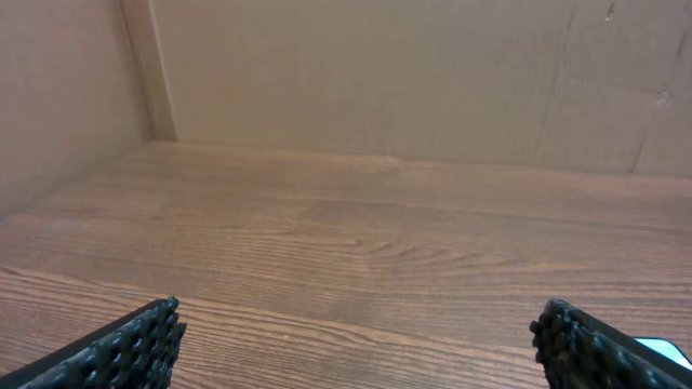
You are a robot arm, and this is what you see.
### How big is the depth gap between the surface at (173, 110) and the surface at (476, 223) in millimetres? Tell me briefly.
Approximately 244 millimetres.

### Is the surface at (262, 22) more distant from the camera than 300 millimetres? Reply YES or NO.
YES.

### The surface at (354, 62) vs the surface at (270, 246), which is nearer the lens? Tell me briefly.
the surface at (270, 246)

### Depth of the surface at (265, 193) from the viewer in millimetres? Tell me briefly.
Roughly 512 millimetres.

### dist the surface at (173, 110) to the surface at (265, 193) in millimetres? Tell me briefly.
It's about 319 millimetres.

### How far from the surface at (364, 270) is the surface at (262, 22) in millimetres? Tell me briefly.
I get 446 millimetres.

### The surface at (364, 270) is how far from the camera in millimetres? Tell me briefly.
363 millimetres.

